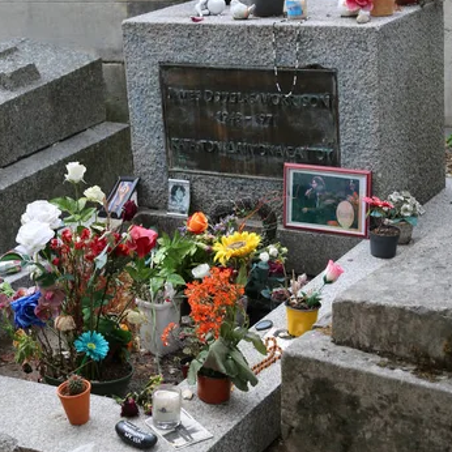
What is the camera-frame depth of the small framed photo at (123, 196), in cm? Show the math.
Opposite edges: (119, 178), (119, 218)
True size across the view: about 23.8 cm
Size in pixels = 218 - 178 = 40 px
Focal length: about 1030 px
Depth = focal length * true size / size in pixels = 1030 * 23.8 / 40 = 612.9 cm
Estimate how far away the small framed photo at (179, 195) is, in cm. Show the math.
Opposite edges: (179, 178), (178, 215)
True size across the view: about 21.7 cm
Size in pixels = sqrt((179 - 178)^2 + (215 - 178)^2) = 37 px
Depth = focal length * true size / size in pixels = 1030 * 21.7 / 37 = 604.1 cm
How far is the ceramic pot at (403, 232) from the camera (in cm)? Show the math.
Opposite edges: (403, 221), (403, 245)
True size across the view: about 12.6 cm
Size in pixels = 245 - 221 = 24 px
Depth = focal length * true size / size in pixels = 1030 * 12.6 / 24 = 540.8 cm
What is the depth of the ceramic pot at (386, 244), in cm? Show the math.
Opposite edges: (384, 226), (384, 259)
True size across the view: about 16.8 cm
Size in pixels = 259 - 226 = 33 px
Depth = focal length * true size / size in pixels = 1030 * 16.8 / 33 = 524.4 cm
